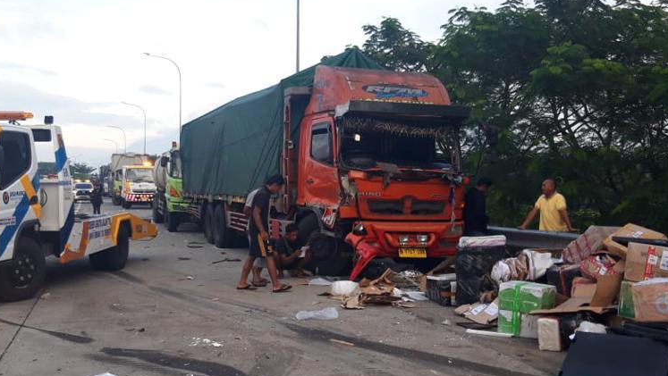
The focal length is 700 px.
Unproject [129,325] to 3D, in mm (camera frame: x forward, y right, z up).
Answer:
(7750, -2302, -1547)

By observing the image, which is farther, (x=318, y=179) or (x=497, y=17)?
(x=497, y=17)

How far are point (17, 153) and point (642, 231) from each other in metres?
7.78

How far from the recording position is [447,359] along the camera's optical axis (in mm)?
6411

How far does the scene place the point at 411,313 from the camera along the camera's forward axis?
8.56 meters

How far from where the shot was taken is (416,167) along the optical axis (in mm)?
10772

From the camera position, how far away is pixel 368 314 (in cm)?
843

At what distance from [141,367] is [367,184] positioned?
503 centimetres

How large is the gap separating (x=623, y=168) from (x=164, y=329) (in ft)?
29.7

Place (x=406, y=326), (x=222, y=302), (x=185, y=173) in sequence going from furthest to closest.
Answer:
(x=185, y=173) > (x=222, y=302) > (x=406, y=326)

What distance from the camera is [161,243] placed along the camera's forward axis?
1784cm

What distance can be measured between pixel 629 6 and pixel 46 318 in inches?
458

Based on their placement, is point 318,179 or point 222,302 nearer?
point 222,302

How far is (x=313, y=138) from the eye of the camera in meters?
11.3

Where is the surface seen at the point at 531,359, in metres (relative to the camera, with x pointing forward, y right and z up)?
(6.40, 1.80, -1.57)

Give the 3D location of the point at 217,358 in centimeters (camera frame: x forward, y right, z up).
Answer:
(633, -106, -156)

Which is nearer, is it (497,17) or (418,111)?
(418,111)

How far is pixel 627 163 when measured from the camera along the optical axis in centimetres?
1283

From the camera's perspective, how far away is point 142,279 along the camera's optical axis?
37.5 feet

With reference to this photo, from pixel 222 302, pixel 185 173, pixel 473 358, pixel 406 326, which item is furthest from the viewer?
pixel 185 173

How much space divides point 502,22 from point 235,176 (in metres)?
6.30

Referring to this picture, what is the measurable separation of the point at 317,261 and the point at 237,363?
502cm

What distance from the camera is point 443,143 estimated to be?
1112 centimetres
